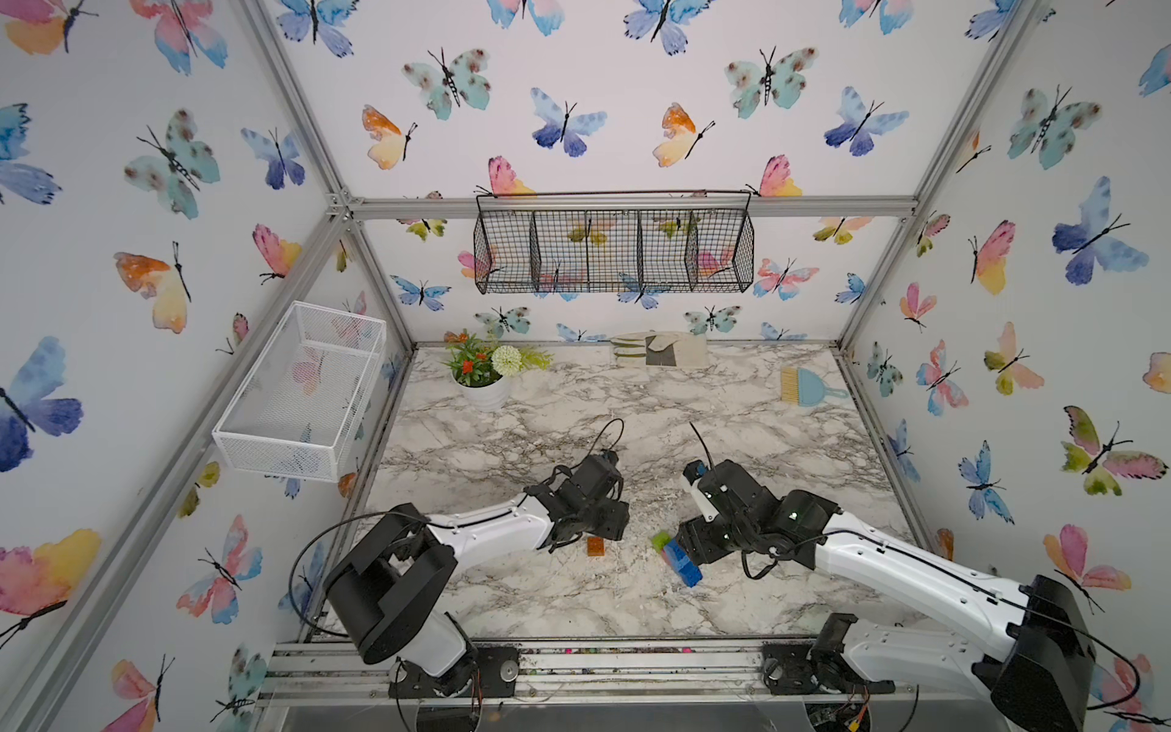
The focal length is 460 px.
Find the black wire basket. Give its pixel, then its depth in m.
(538, 241), 0.994 m
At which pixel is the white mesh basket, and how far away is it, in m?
(310, 383), 0.894 m
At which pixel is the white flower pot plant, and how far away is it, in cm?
(481, 369), 98.7 cm
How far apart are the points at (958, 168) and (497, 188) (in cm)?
89.1
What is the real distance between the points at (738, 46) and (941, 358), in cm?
70.1
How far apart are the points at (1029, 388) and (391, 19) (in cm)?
184.1
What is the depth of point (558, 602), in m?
0.826
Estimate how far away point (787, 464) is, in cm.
100.9
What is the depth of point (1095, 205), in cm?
62.3
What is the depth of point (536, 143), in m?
0.877
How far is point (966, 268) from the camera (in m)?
0.843
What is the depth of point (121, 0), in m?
0.560
